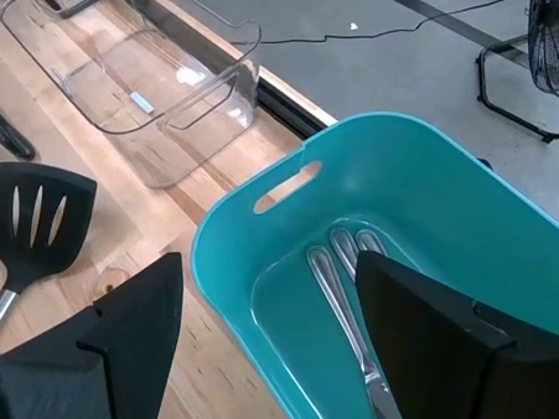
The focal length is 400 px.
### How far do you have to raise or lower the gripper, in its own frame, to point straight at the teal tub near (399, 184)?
Move 4.4 centimetres down.

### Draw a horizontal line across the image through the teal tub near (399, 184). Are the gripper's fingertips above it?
No.

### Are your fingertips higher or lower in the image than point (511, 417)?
The fingertips are higher in the image.

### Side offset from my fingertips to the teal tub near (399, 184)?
Looks like 11.7 centimetres to the right.

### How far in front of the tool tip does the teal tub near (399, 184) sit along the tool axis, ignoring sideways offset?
I'd say 20.3 centimetres.

